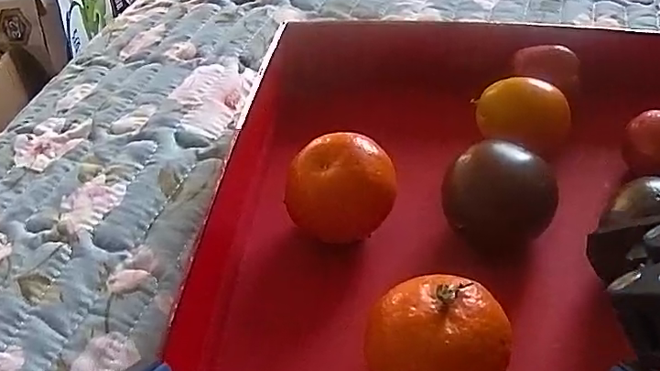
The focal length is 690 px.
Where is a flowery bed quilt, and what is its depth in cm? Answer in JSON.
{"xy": [42, 279], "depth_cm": 22.7}
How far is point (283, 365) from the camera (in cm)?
20.5
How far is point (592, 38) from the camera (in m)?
0.300
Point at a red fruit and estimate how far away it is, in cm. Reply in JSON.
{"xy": [657, 143], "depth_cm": 25.1}
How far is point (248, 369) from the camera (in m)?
0.203
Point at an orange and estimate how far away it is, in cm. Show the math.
Pixel: (438, 337)
Edges: (364, 345), (511, 345)
Apparent size = 511 - 364 = 147 px
True size ≈ 4.0 cm
Depth = focal length * true size / apparent size = 690 * 4.0 / 147 = 18.8 cm
